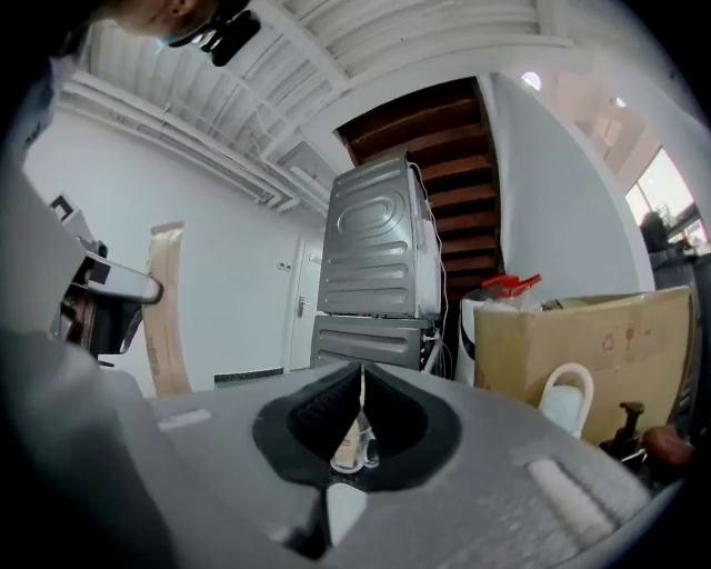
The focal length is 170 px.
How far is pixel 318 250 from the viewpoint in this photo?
9.336 feet

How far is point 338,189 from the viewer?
928mm

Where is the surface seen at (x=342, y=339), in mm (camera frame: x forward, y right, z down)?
(685, -72, 257)

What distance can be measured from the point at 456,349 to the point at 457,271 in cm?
122.0

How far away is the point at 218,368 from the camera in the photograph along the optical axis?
55.90 inches

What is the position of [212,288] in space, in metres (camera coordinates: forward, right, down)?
(1.482, -1.592, 0.105)

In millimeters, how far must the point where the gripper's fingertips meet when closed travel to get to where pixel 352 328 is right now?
586

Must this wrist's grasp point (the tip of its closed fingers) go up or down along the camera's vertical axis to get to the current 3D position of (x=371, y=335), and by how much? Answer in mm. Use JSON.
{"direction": "down", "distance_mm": 162}

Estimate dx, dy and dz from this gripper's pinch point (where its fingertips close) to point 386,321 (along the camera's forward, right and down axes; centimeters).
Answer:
(49.7, 10.4, 10.6)

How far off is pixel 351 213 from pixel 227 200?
183.9cm

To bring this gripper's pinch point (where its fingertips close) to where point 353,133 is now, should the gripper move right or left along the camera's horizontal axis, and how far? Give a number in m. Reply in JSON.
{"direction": "left", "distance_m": 0.051}

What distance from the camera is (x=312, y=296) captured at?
265.7 centimetres

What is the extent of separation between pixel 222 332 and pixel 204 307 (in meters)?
0.346

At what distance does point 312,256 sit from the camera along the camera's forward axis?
2.729 metres

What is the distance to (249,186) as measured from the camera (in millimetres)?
1713

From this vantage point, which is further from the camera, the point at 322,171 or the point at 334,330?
the point at 322,171

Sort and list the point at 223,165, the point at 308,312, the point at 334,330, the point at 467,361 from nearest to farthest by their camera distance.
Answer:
the point at 334,330
the point at 467,361
the point at 223,165
the point at 308,312

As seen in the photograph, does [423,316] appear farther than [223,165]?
No

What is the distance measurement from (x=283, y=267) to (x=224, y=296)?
2.903 feet

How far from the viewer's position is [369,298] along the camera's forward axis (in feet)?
2.184

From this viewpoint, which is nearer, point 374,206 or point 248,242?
point 374,206

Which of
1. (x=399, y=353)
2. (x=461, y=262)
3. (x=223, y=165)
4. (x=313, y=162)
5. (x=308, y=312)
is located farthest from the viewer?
(x=308, y=312)

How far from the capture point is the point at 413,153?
1.274 meters

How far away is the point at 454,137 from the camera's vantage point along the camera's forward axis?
1.050 meters

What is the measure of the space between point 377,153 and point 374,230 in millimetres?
1247

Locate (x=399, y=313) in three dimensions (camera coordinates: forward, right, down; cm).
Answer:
(58.9, 14.3, 12.7)

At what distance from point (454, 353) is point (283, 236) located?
249.5 cm
